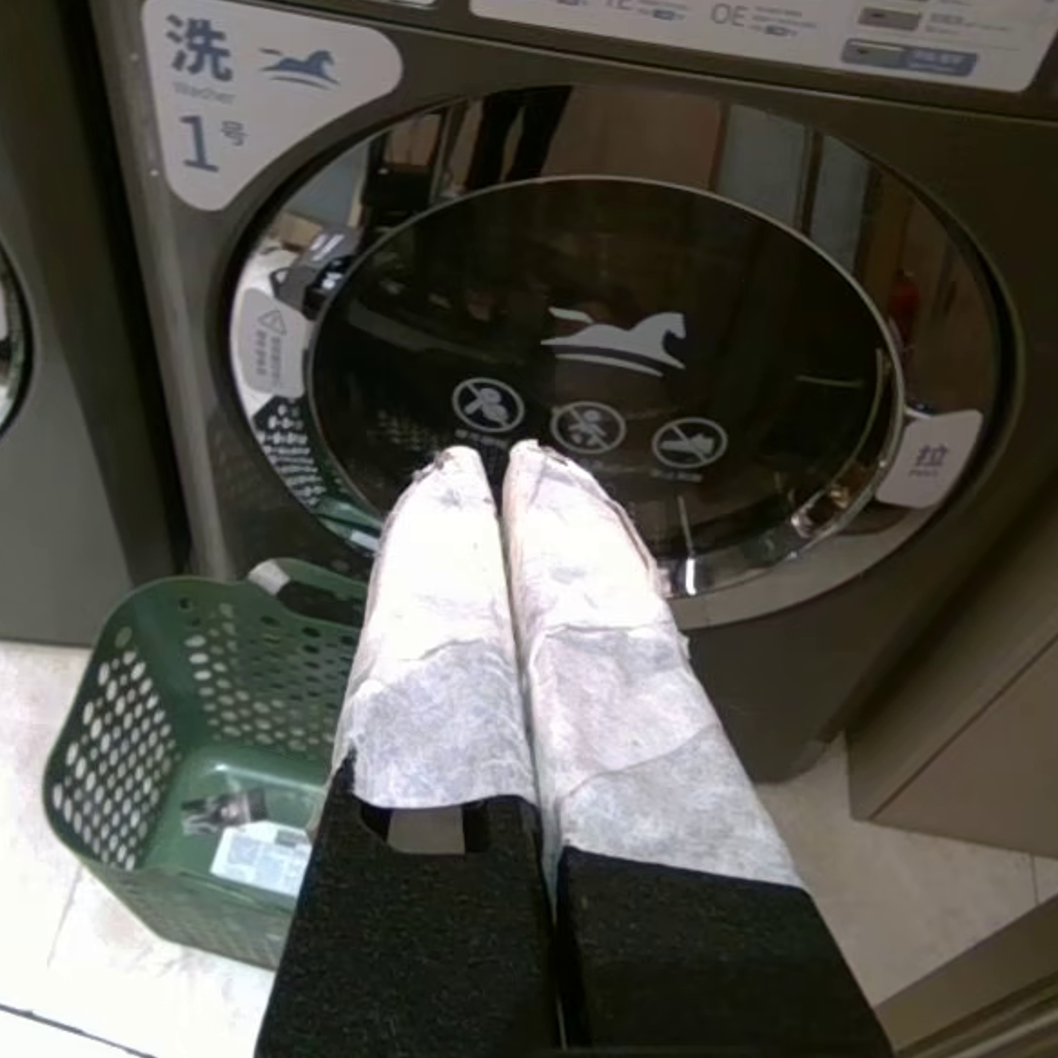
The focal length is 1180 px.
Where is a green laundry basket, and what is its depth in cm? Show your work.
Location: (176, 746)
Endpoints: (145, 927), (240, 580)
Size in pixels = sqrt((240 - 145)**2 + (927 - 580)**2) = 360 px
True size ~ 32.4 cm
Distance = focal length * true size / size in pixels = 1180 * 32.4 / 360 = 106.2 cm
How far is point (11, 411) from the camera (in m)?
0.970
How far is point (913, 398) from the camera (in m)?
0.758
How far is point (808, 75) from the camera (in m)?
0.578
